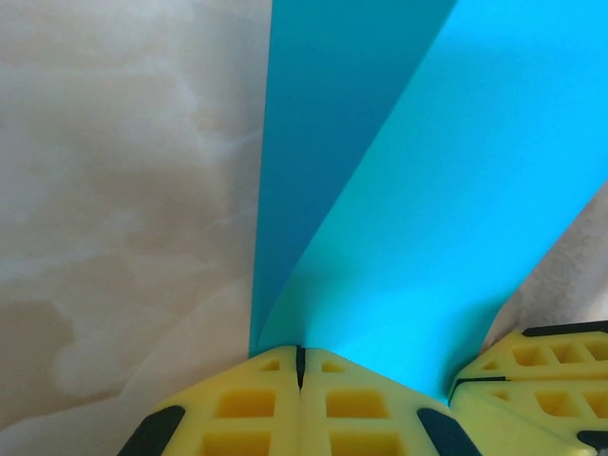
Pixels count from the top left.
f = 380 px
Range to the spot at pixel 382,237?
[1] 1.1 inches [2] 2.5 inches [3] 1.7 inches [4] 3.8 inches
4
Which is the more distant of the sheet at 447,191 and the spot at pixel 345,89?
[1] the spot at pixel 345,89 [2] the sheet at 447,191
2
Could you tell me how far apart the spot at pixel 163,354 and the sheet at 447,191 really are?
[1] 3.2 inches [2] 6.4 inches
1
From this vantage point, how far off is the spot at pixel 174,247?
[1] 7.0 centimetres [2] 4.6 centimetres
1
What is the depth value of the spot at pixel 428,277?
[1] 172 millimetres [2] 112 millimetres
2
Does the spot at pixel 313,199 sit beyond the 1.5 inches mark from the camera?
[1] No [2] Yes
2
